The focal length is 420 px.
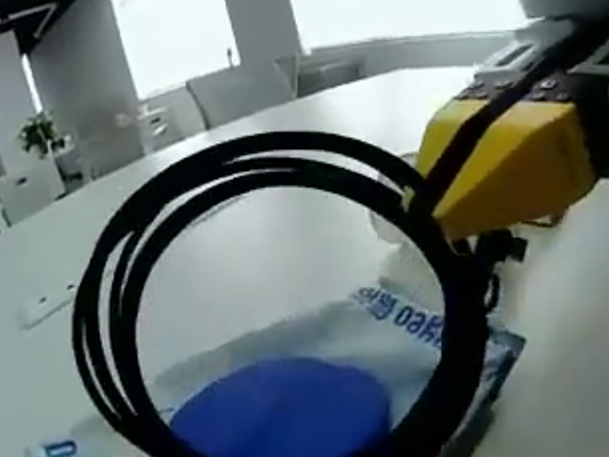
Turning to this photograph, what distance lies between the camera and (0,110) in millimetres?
4353

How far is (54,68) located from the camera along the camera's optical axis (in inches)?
203.49

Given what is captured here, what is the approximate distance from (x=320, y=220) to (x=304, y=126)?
0.510m

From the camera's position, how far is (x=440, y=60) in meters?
2.304

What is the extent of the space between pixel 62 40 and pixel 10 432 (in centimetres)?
624.7

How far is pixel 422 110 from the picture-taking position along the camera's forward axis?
0.800 metres

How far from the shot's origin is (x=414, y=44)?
2.371 m

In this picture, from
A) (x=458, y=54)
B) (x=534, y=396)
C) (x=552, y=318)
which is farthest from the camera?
(x=458, y=54)

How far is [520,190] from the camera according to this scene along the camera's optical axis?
9.9cm

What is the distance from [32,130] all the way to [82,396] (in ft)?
11.781

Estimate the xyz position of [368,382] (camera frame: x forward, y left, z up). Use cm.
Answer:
(18.0, -2.9, -6.9)

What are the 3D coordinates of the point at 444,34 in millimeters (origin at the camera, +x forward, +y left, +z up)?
(2219, -810, 1162)

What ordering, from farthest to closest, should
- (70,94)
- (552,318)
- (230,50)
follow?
(70,94) → (230,50) → (552,318)

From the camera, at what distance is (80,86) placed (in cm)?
495.5

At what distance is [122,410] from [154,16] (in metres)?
4.491

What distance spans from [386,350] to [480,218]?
0.113 metres

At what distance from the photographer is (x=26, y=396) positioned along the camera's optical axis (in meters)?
0.240

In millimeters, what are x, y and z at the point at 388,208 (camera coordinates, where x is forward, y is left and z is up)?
(126, -25, 6)

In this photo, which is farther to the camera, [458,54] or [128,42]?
[128,42]

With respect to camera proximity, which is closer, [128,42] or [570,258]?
[570,258]

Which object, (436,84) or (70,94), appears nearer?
(436,84)

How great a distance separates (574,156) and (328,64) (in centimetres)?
279.0

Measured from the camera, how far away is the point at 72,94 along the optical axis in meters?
5.110
